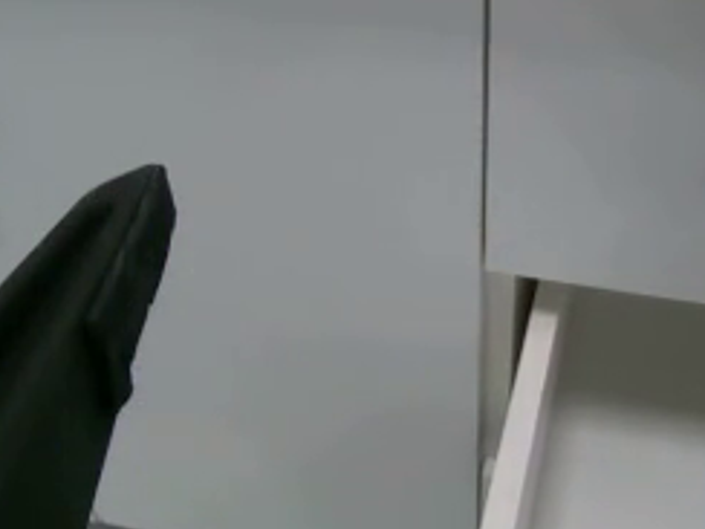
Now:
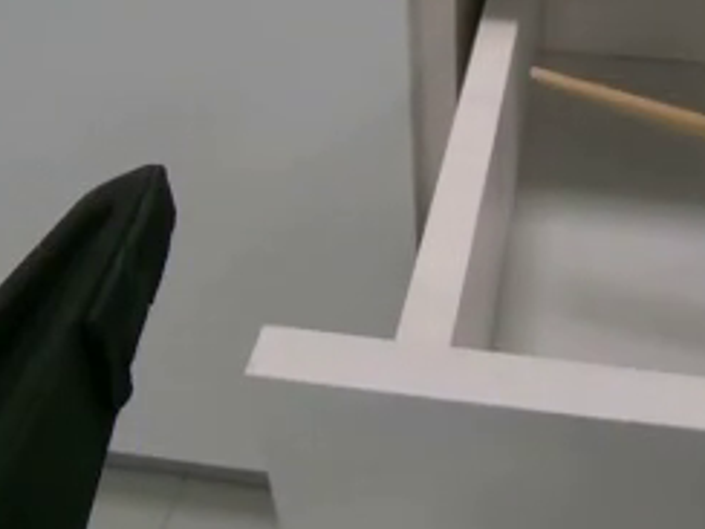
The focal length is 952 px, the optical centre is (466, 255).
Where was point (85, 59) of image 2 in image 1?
[246, 309]
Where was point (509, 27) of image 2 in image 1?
[552, 318]
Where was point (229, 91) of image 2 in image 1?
[347, 338]
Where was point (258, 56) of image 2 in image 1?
[370, 321]
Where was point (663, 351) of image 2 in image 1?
out of view
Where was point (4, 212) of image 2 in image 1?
[170, 391]
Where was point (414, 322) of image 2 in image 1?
out of view
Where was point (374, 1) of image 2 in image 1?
[456, 299]
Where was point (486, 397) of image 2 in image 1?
out of view
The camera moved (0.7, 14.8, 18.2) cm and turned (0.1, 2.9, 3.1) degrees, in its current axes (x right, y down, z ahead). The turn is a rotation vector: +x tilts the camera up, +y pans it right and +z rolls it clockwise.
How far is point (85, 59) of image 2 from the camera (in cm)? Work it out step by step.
Same point in image 1: (246, 309)
Lens distortion: small
Without the rotation = (246, 309) rotated by (-0.1, -2.9, -3.1) degrees = (198, 325)
Shift in y = 325 - 59 = 266 px
Pixels from centre = 325 - 255 = 70 px
Depth = (focal length × move down - pixels from centre × move ahead) / shift = (952 × 14.8 - 70 × 18.2) / 266 = (14089.6 - 1274) / 266 = 12815.6 / 266 = 48.2 cm
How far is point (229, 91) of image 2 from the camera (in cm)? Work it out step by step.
Same point in image 1: (347, 338)
Lens distortion: small
Without the rotation = (347, 338) rotated by (-0.1, -2.9, -3.1) degrees = (302, 348)
Shift in y = 348 - 91 = 257 px
Pixels from centre = 348 - 255 = 93 px
Depth = (focal length × move down - pixels from centre × move ahead) / shift = (952 × 14.8 - 93 × 18.2) / 257 = (14089.6 - 1692.6) / 257 = 12397 / 257 = 48.2 cm
